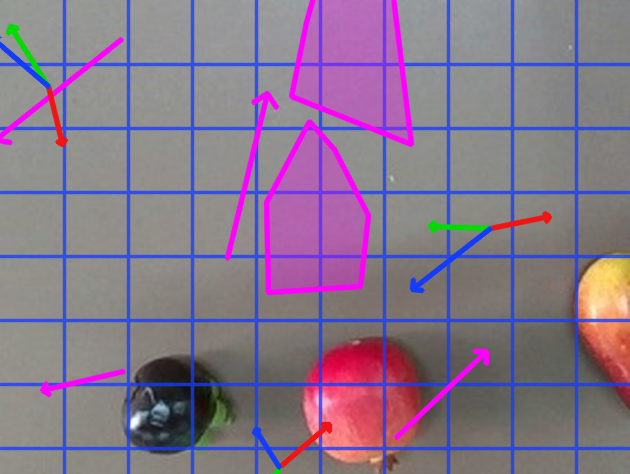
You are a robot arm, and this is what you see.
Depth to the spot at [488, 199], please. approx. 582 mm
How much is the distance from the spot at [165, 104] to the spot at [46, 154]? approx. 91 mm
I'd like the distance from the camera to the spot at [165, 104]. approx. 597 mm
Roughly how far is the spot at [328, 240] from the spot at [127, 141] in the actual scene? approx. 152 mm
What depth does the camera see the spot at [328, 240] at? approx. 602 mm
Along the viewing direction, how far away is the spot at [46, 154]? approx. 615 mm
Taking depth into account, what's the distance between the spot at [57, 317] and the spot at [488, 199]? approx. 312 mm
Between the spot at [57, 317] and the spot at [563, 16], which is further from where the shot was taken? the spot at [57, 317]
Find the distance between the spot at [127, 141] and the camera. approx. 606 mm
